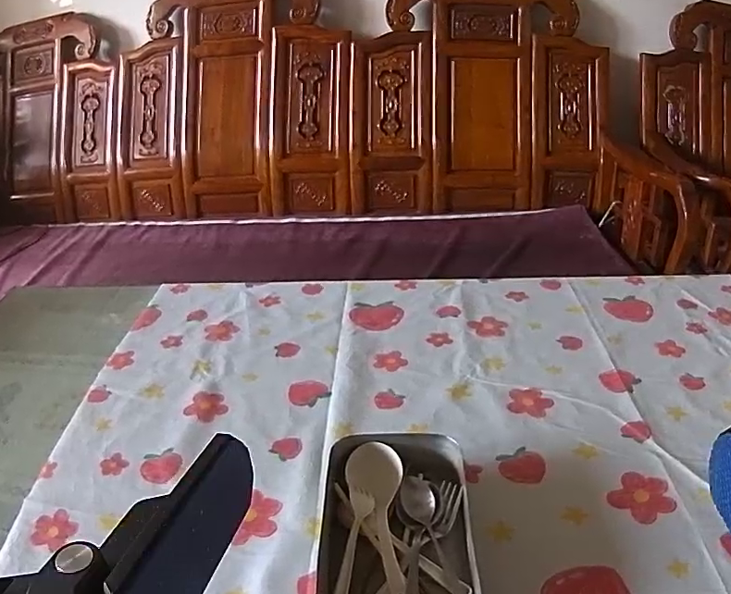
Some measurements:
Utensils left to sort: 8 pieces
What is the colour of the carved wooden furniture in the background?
The carved wooden furniture is reddish-brown.

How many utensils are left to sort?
There are 8 pieces left to sort.

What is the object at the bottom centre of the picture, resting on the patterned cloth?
A metal tray holding cutlery

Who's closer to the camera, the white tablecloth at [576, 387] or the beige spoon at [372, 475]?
The beige spoon

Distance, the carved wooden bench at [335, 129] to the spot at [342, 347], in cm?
88.7 centimetres

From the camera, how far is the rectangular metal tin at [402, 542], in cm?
46.0 centimetres

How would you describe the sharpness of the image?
Slightly soft

